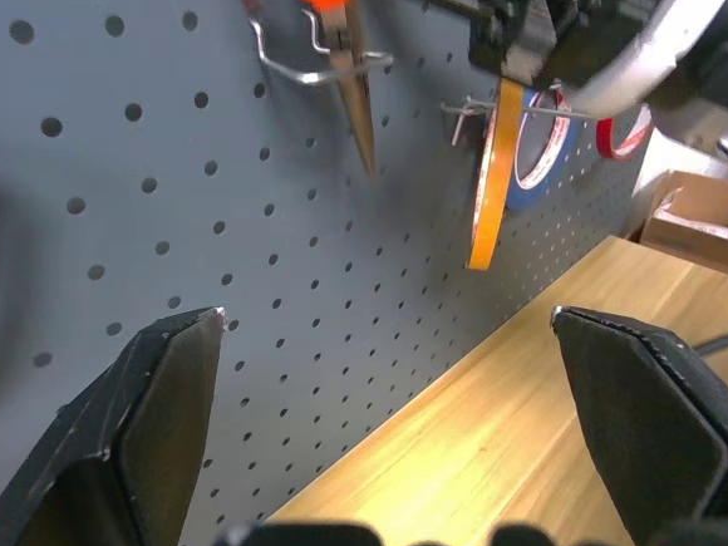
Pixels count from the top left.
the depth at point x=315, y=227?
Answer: Point x=315, y=227 sits about 23.5 centimetres away.
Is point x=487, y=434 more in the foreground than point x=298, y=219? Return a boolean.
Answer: False
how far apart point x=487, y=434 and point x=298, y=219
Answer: Around 22.6 centimetres, point to point.
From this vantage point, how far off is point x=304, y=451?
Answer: About 30.3 centimetres from the camera.
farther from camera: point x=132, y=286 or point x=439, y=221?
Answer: I'd go with point x=439, y=221.
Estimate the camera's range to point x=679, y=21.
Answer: It's roughly 12.7 centimetres from the lens.
